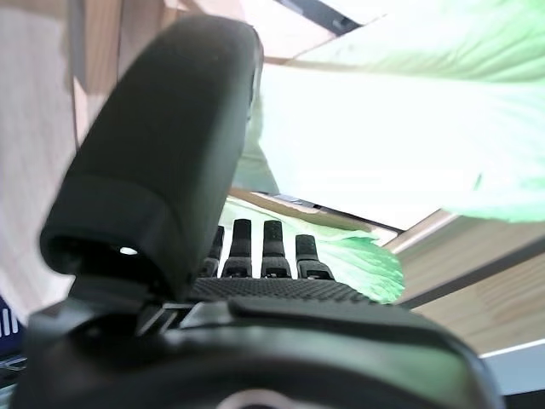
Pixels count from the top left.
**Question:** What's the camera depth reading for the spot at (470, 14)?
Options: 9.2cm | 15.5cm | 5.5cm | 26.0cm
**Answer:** 15.5cm

